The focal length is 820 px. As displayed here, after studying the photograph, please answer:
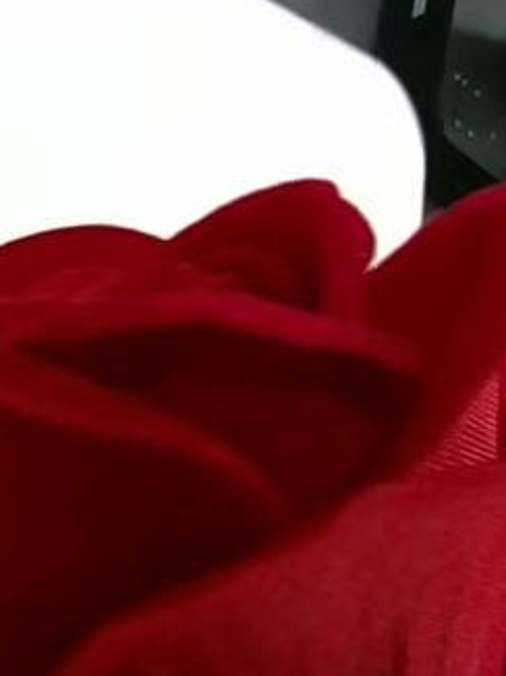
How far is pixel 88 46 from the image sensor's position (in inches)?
12.74

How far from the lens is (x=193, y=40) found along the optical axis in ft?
1.180

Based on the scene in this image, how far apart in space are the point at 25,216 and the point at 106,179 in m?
0.040

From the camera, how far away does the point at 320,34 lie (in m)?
0.413

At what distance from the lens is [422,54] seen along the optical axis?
1.541 meters

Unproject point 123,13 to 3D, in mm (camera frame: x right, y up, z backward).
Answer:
(-52, 129, -336)

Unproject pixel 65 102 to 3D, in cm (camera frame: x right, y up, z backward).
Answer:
(-7.2, 8.9, -31.5)

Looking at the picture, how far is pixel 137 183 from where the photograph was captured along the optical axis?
0.334 m

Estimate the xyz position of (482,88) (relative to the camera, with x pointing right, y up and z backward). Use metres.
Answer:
(0.415, 0.451, -1.557)

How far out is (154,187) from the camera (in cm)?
33.9

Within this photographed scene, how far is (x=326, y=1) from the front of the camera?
1.622 m

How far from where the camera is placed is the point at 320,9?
1.607m

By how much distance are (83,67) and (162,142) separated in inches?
1.70

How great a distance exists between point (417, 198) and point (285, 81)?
10.6 cm

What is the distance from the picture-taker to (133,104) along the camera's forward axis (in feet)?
1.104
